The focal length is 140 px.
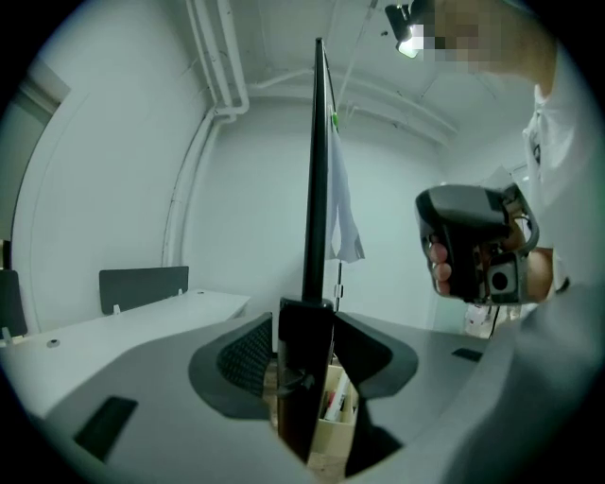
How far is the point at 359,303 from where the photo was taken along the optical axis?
1458 millimetres

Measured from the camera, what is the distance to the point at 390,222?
156.6 cm

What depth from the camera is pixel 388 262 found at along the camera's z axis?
1527mm

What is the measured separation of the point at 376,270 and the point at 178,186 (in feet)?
7.030

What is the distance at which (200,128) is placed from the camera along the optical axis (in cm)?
103.1

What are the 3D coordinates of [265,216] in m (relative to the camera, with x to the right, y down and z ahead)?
(-0.387, -0.261, 1.413)

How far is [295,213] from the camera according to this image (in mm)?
1445

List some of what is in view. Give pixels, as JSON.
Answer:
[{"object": "cardboard box", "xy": [331, 406]}]

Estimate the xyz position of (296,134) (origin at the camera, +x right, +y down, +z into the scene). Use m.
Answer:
(-0.085, -1.346, 1.533)

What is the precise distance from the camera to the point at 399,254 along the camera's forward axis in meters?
1.548

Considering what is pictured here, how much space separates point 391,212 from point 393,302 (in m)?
1.105

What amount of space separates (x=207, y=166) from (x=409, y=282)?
284.1 centimetres

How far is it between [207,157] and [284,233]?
1191 mm

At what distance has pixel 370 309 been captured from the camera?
1466mm

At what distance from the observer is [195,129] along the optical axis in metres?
1.002

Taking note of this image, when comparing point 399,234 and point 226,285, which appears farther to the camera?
point 399,234

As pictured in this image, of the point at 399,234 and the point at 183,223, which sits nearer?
the point at 183,223
